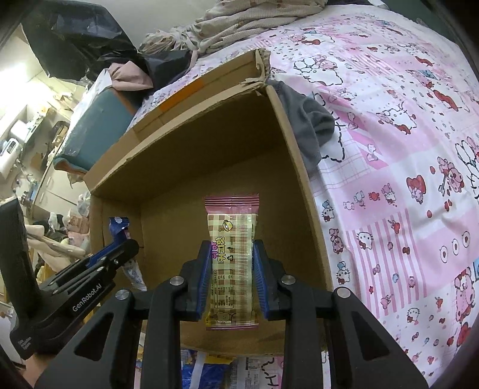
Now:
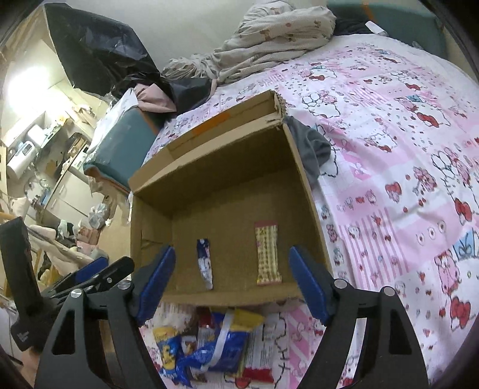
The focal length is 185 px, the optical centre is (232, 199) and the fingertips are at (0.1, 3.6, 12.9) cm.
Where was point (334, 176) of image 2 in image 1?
[339, 161]
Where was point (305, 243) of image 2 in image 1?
[303, 254]
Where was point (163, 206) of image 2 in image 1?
[130, 202]
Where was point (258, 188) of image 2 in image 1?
[243, 175]
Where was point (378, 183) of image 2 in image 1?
[397, 175]
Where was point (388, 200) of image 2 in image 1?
[409, 199]
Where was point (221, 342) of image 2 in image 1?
[197, 376]
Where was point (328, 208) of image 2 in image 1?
[332, 205]
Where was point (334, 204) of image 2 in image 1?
[340, 200]
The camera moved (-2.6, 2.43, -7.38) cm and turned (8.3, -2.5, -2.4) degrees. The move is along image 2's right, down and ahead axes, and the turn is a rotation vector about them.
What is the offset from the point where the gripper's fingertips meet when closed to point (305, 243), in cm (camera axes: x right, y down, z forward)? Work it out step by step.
Match in image 1: (303, 254)
Lens distortion: small
Corrected for the turn = (303, 254) rotated by (-8.3, 2.5, 2.4) degrees = (314, 289)
Disparity in y = 289 - 243 = 46 px
Pixels from centre = 289 - 199 = 90 px
Depth = (focal length * move down - pixels from centre * move ahead) / disparity = (185 * 2.43 - 90 * (-7.38)) / 46 = (449.55 - (-664.2)) / 46 = 1113.75 / 46 = 24.2 cm
Right of the camera ≈ 10.4 cm
Down from the camera ≈ 6.2 cm
From the fingertips = (right, down, depth) - fingertips = (10.4, 6.2, 24.2) - (0.1, 3.6, 12.9) = (10.3, 2.6, 11.3) cm
Is that point where the fingertips would close? no
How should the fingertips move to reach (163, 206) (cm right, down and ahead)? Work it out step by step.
Match in image 1: (130, 202)
Lens distortion: too large to triangulate
Estimated depth ≈ 35.7 cm
Right of the camera ≈ -13.9 cm
Down from the camera ≈ 1.5 cm
From the fingertips = (right, down, depth) - fingertips = (-13.9, 1.5, 35.7) - (0.1, 3.6, 12.9) = (-14.0, -2.1, 22.8) cm
Is that point where the fingertips would close? no
